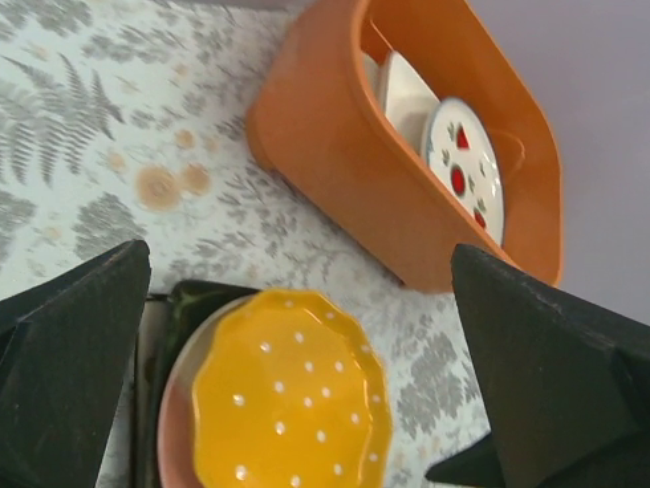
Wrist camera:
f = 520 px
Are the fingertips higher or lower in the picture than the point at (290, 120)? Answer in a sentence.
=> The fingertips are lower in the picture.
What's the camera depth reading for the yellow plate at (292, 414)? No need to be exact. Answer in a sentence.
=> It's roughly 41 centimetres from the lens.
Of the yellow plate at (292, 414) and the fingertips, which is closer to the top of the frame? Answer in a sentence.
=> The fingertips are closer to the top edge than the yellow plate at (292, 414).
